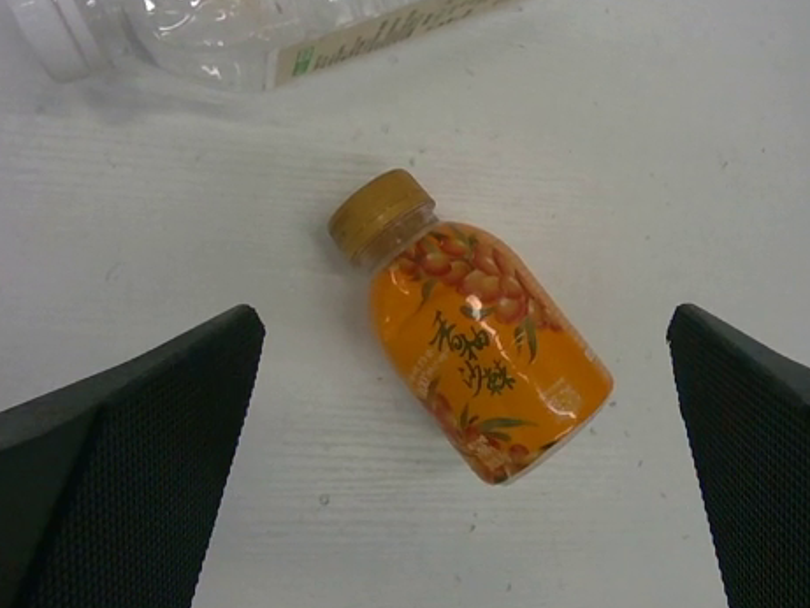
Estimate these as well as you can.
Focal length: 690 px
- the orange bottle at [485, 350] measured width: 5.9 centimetres.
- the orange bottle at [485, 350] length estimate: 11.5 centimetres.
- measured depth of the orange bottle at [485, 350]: 23.3 centimetres.
